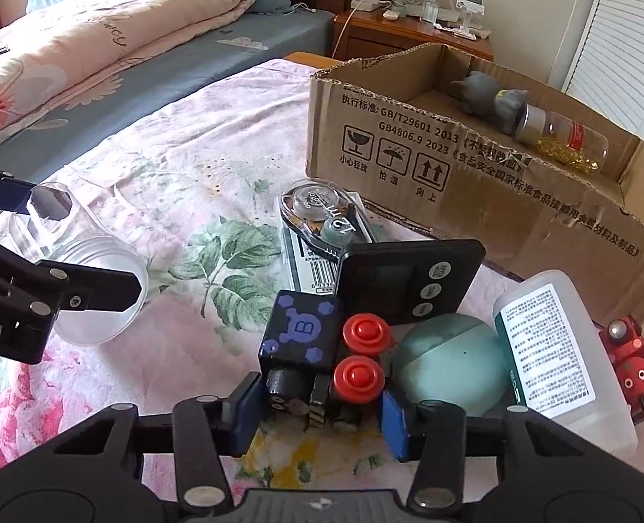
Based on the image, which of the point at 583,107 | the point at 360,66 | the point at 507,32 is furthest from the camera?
the point at 507,32

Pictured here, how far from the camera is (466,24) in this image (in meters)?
1.050

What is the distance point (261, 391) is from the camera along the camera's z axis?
132 mm

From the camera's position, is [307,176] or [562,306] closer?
[562,306]

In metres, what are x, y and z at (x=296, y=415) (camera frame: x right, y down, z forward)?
(-0.011, 0.064, 0.153)

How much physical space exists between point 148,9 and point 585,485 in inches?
37.94

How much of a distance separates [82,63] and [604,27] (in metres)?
1.398

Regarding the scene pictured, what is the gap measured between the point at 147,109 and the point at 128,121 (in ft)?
0.149

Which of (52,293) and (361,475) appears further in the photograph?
(361,475)

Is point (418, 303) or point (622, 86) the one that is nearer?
point (418, 303)

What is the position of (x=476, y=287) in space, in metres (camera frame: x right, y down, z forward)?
(0.090, 0.014, 0.216)

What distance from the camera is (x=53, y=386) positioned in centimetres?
14.9

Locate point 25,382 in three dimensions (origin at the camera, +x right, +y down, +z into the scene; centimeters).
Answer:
(-14.6, 5.6, 14.4)

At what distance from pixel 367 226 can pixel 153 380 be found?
0.135m

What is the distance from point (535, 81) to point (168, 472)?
1.469ft

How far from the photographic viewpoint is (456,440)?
0.073 m

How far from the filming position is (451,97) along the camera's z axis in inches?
15.62

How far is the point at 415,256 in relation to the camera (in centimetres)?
16.2

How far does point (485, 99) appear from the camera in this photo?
0.338m

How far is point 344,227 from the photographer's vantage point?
207 mm

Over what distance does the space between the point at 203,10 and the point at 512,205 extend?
3.117 ft

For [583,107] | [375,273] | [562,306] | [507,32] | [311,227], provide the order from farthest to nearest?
[507,32] → [583,107] → [311,227] → [375,273] → [562,306]

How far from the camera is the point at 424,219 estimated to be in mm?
238
